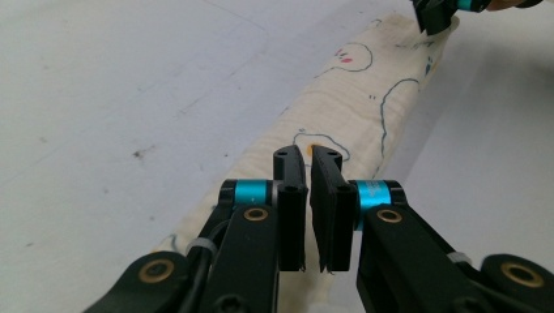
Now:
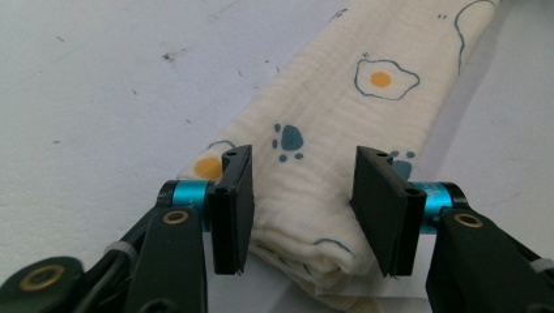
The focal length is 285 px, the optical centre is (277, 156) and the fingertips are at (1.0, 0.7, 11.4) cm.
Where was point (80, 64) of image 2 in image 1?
[58, 164]
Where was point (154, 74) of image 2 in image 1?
[125, 172]
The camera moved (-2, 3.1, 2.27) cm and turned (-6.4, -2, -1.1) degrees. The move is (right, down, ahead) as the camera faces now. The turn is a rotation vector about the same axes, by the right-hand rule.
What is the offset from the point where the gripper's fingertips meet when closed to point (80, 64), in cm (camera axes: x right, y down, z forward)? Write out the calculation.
In image 1: (58, 164)
Lens distortion: small
With the camera's turn undone = (58, 164) rotated by (6.4, 2, 1.1) degrees = (73, 128)
Disparity in y = 128 - 64 = 64 px
Pixels from centre = 128 - 156 = -28 px
Depth = (focal length * move down - pixels from centre * move ahead) / disparity = (285 * 3.1 - (-28) * 2.27) / 64 = (883.5 - (-63.56)) / 64 = 947.06 / 64 = 14.8 cm
Right of the camera: about -10.4 cm
Down from the camera: about -4.9 cm
Offset = (right, down, depth) - fingertips = (-10.4, -4.9, 14.8) - (1.0, 0.7, 11.4) = (-11.4, -5.6, 3.4) cm
Between the fingers? no
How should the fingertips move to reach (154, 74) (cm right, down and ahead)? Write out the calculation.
In image 1: (125, 172)
Lens distortion: small
With the camera's turn undone = (125, 172) rotated by (6.4, 2, 1.1) degrees = (138, 137)
Disparity in y = 137 - 74 = 63 px
Pixels from centre = 137 - 156 = -19 px
Depth = (focal length * move down - pixels from centre * move ahead) / disparity = (285 * 3.1 - (-19) * 2.27) / 63 = (883.5 - (-43.13)) / 63 = 926.63 / 63 = 14.7 cm
Right of the camera = (x - centre x) * depth / focal length = (154 - 277) * 14.7 / 285 = -6.3 cm
Down from the camera = (y - centre y) * depth / focal length = (74 - 156) * 14.7 / 285 = -4.2 cm
Offset = (right, down, depth) - fingertips = (-6.3, -4.2, 14.7) - (1.0, 0.7, 11.4) = (-7.3, -4.9, 3.3) cm
Between the fingers? no
